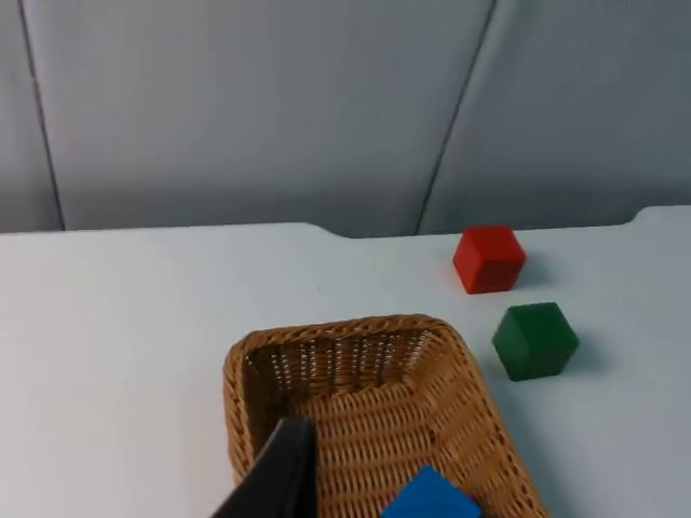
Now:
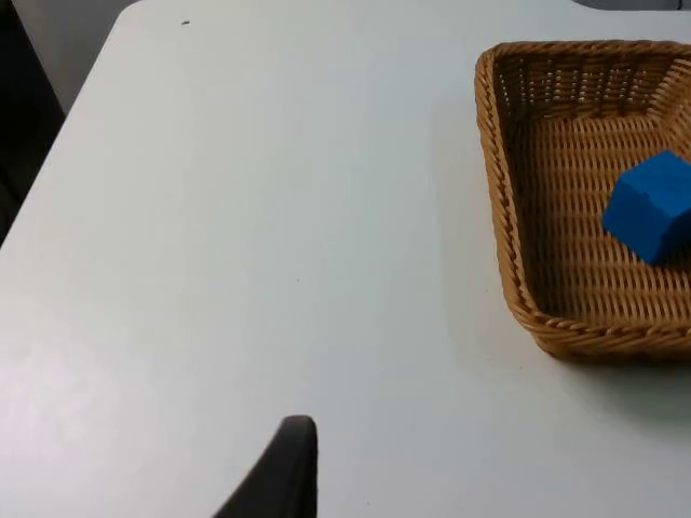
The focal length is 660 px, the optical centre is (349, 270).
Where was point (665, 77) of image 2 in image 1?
[416, 346]
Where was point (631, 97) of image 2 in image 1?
[385, 366]
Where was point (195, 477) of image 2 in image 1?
out of view
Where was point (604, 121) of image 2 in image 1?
[362, 394]
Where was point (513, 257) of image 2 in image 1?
out of view
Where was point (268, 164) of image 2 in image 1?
out of view
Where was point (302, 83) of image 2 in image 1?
[15, 367]
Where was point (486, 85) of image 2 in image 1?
[236, 396]
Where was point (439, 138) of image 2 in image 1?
[190, 433]
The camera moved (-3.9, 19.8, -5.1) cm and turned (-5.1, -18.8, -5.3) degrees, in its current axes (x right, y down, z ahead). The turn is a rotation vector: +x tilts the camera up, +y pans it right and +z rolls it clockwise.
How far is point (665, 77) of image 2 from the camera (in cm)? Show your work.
Same point in image 1: (416, 346)
Lens distortion: small
With the camera's turn undone = (416, 346) rotated by (5.1, 18.8, 5.3) degrees = (644, 308)
Shift in y = 308 - 77 = 231 px
Pixels from centre = 308 - 270 = 38 px
Depth = (focal length * move down - pixels from centre * move ahead) / shift = (660 * 19.8 - 38 * (-5.1)) / 231 = (13068 - (-193.8)) / 231 = 13261.8 / 231 = 57.4 cm
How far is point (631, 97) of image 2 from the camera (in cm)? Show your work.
Same point in image 1: (385, 366)
Lens distortion: small
With the camera's turn undone = (385, 366) rotated by (5.1, 18.8, 5.3) degrees = (606, 325)
Shift in y = 325 - 97 = 228 px
Pixels from centre = 325 - 270 = 55 px
Depth = (focal length * move down - pixels from centre * move ahead) / shift = (660 * 19.8 - 55 * (-5.1)) / 228 = (13068 - (-280.5)) / 228 = 13348.5 / 228 = 58.5 cm
